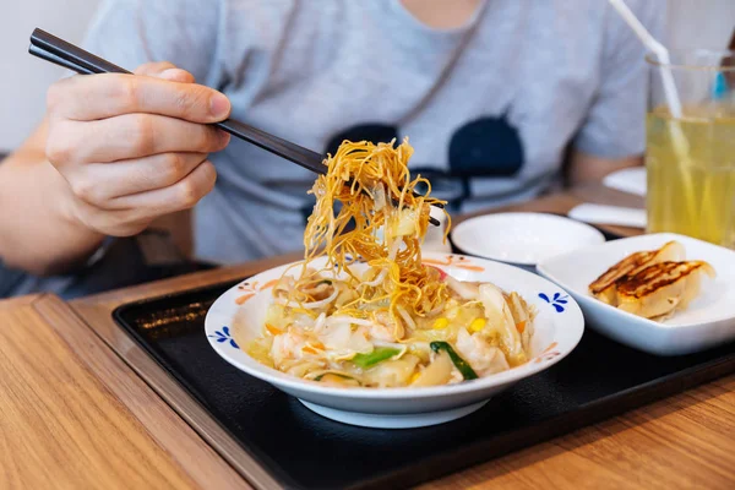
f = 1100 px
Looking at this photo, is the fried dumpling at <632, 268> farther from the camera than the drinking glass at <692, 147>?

no

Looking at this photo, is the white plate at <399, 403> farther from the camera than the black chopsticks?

no

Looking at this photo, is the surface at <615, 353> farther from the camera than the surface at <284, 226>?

no

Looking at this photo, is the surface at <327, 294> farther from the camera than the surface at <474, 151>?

no

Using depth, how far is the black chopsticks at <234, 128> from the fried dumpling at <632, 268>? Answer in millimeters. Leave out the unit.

257

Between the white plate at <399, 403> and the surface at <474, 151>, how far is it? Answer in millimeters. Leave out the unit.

526

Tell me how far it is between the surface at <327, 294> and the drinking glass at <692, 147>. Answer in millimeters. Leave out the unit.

309

